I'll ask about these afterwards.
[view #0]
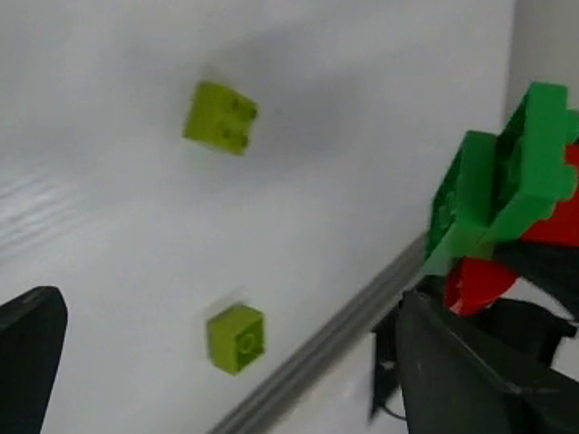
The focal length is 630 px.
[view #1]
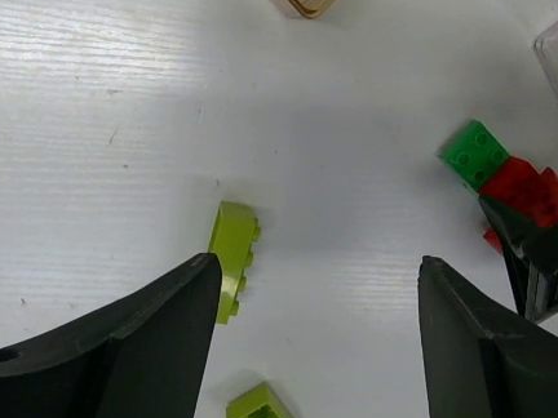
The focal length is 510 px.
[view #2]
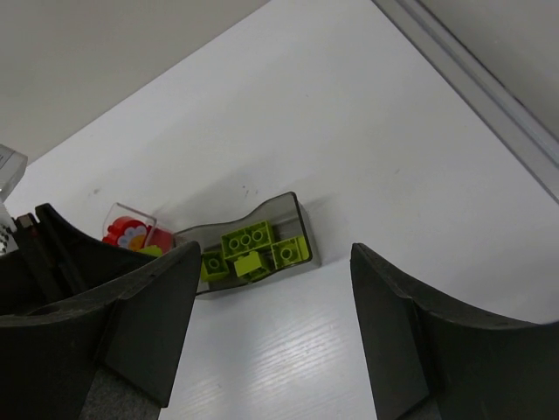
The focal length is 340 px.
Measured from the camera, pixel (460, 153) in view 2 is 396mm away.
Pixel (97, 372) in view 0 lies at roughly 327mm from the camera.
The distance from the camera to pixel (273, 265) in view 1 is 324mm.
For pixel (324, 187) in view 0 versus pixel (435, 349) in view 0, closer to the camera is pixel (435, 349) in view 0.
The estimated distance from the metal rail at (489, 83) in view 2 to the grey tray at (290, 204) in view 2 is 288mm.
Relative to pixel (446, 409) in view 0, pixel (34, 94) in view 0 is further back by 155mm.
